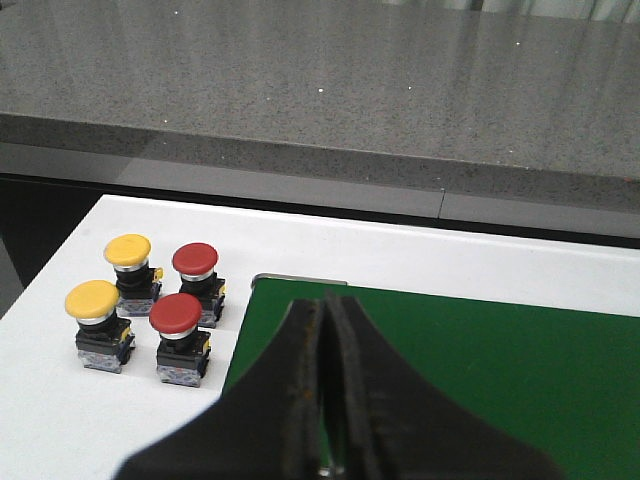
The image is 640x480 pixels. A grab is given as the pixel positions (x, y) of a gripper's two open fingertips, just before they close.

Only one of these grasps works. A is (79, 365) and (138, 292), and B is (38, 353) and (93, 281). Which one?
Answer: A

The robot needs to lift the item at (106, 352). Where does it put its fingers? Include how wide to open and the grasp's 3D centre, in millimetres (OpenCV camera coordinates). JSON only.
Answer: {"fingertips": [[59, 338], [138, 309]], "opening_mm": 60, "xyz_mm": [-176, 84, 394]}

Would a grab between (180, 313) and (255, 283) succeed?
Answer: No

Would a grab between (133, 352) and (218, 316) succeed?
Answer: Yes

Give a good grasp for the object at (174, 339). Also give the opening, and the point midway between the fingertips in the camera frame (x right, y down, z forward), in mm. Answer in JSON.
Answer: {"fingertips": [[139, 348], [217, 327]], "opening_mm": 59, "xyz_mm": [-111, 94, 387]}

